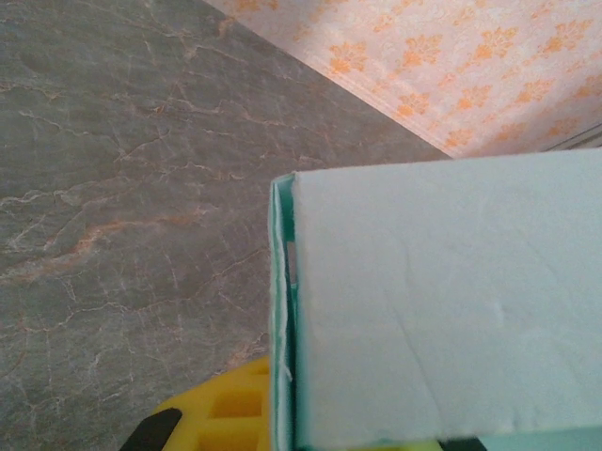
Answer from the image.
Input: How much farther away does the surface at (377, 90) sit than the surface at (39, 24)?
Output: About 274 mm.
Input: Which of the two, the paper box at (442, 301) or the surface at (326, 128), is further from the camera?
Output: The surface at (326, 128).
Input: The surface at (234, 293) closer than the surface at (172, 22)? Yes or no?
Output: Yes.
